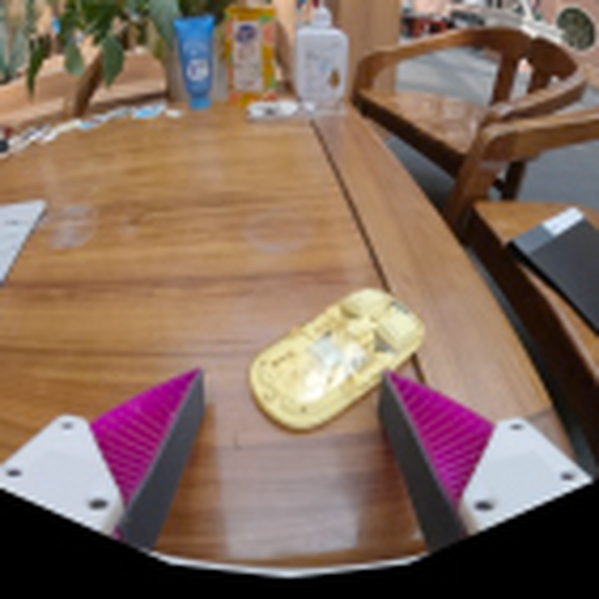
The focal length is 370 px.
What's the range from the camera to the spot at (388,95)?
1120 millimetres
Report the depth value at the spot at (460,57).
4130 millimetres
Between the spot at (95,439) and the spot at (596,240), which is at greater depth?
the spot at (596,240)
